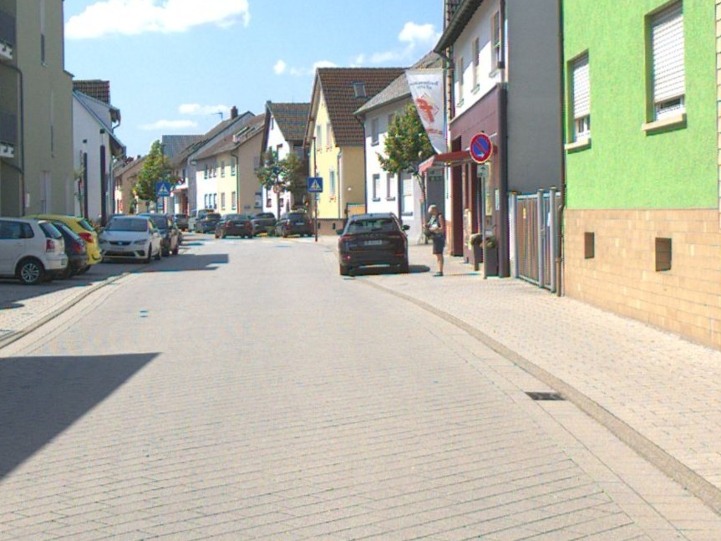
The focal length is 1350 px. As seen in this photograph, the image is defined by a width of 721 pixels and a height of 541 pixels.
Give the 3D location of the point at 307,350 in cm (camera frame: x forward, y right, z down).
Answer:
(1555, -60, 88)

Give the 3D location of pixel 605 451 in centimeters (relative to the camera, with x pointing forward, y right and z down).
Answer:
(922, 164, 115)

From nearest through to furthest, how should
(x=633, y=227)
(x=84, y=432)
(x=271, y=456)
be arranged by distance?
(x=271, y=456)
(x=84, y=432)
(x=633, y=227)

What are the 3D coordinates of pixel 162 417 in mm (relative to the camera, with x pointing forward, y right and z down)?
(10528, -1548, 1095)

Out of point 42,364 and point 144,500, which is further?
point 42,364

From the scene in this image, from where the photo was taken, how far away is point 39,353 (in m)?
16.2

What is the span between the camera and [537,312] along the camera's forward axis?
66.2 feet

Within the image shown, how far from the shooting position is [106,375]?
13.6 meters

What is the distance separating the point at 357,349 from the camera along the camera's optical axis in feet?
52.1

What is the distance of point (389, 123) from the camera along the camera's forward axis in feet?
232

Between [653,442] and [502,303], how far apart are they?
1300 cm

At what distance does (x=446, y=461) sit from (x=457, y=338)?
8480mm

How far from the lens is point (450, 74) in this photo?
147 ft

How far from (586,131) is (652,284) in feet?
17.3

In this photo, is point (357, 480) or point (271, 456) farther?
point (271, 456)

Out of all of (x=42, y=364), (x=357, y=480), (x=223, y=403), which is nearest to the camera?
(x=357, y=480)

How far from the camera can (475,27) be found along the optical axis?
35.9 m

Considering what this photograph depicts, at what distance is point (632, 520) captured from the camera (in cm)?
720

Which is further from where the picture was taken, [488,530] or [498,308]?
[498,308]

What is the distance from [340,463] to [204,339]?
886 centimetres

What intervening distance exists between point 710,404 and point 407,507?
4.25m

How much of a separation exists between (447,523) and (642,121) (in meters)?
11.4

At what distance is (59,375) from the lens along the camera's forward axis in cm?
1373
